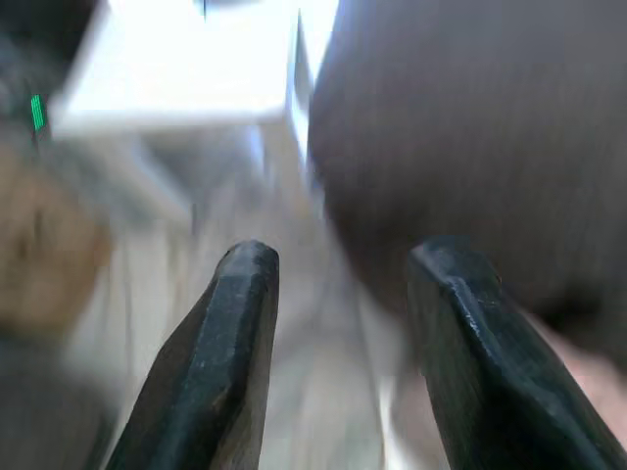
Question: Would you say point (26, 328) or point (306, 24) is farther from the camera? Tell me briefly.
Answer: Between point (26, 328) and point (306, 24), the object deeper in the scene is point (26, 328).

Question: Would you say point (458, 339) or point (31, 328) is farther from the camera? Tell me briefly.
Answer: Between point (458, 339) and point (31, 328), the object deeper in the scene is point (31, 328).

Question: Would you say point (71, 326) or point (458, 263) is farther from the camera? Tell me briefly.
Answer: Between point (71, 326) and point (458, 263), the object deeper in the scene is point (71, 326).

Question: Work out how far point (181, 57) is from the camera's viewpoint. Give it in cm. Tell me briefly.
Answer: Point (181, 57) lies at roughly 53.1 cm from the camera.

Question: Now find how far point (306, 24) is from point (458, 263). Give it in cm. Tell me briefly.
Answer: The straight-line distance between point (458, 263) and point (306, 24) is 52.6 cm.

Question: Judging from the image, how far is point (181, 57) from point (458, 339), in cm? Tell me briefly.
Answer: A string stretched from point (181, 57) to point (458, 339) would measure 56.6 cm.

